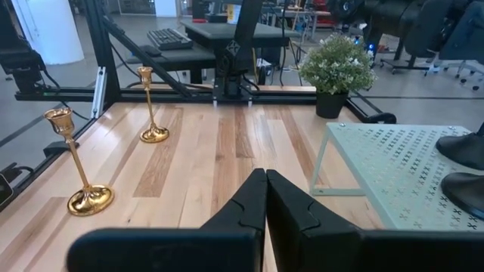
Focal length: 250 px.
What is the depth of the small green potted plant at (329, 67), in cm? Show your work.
Real span: about 14.4 cm
Edges: (312, 48), (350, 90)
Span in pixels = sqrt((350 - 312)^2 + (90 - 48)^2) = 57 px
Distance = focal length * real span / span in pixels = 250 * 14.4 / 57 = 63.2 cm
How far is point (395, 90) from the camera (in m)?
3.274
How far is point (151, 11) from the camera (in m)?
4.132
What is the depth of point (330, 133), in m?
0.345
